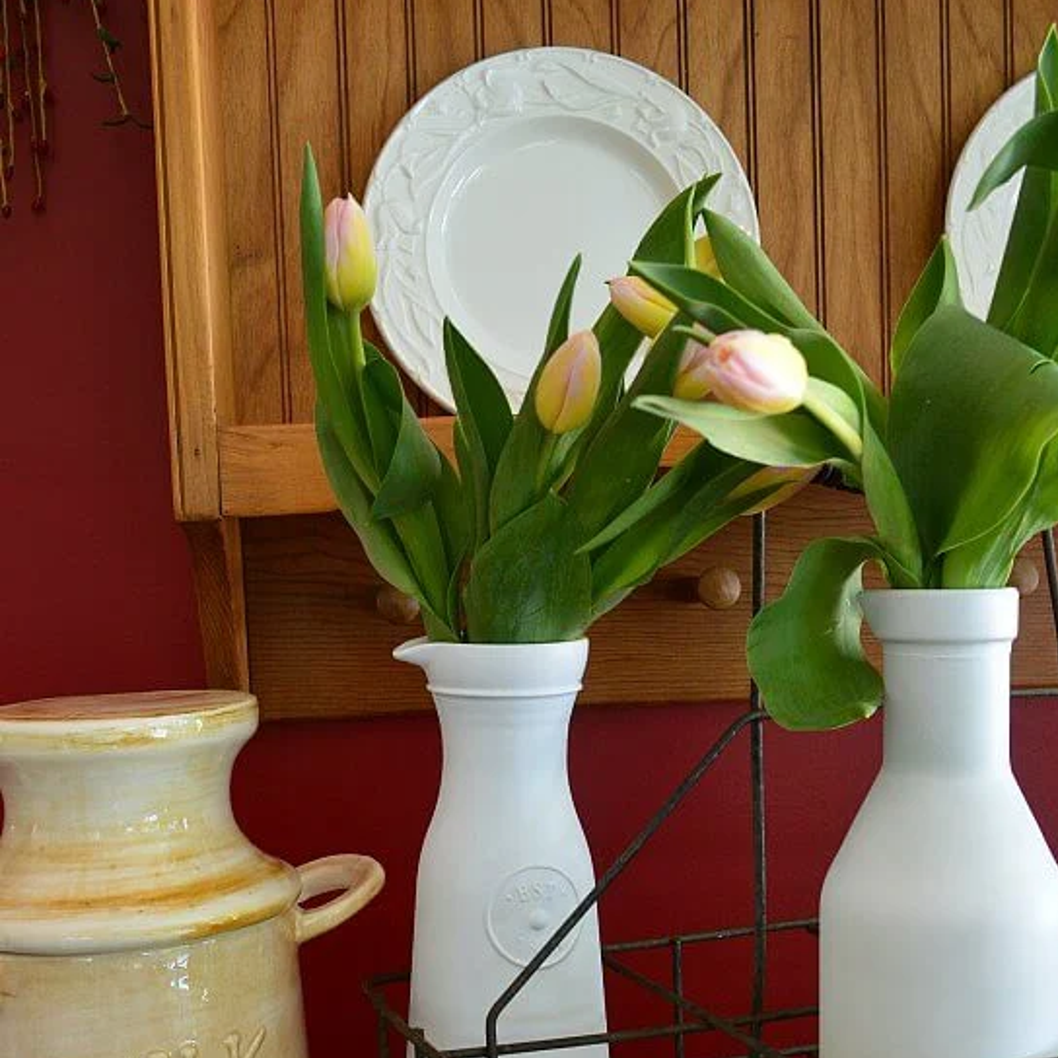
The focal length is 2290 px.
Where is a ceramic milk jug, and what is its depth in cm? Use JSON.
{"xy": [942, 990], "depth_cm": 86.7}
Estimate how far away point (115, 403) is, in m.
1.174
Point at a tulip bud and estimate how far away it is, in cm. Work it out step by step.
Position in the image: (349, 255)
Opposite edges: (345, 199), (352, 312)
Span in pixels = sqrt((352 - 345)**2 + (312 - 199)**2) = 113 px
Real span ~ 4.4 cm
Distance = focal length * real span / span in pixels = 2290 * 4.4 / 113 = 89.2 cm
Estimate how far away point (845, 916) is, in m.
0.883
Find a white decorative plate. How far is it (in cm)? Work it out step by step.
Position in the image: (528, 199)
Opposite edges: (376, 316), (679, 90)
Span in pixels = sqrt((679 - 376)**2 + (316 - 90)**2) = 378 px
Real span ~ 18.5 cm
Distance = focal length * real span / span in pixels = 2290 * 18.5 / 378 = 112.1 cm
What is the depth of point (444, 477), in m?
0.956
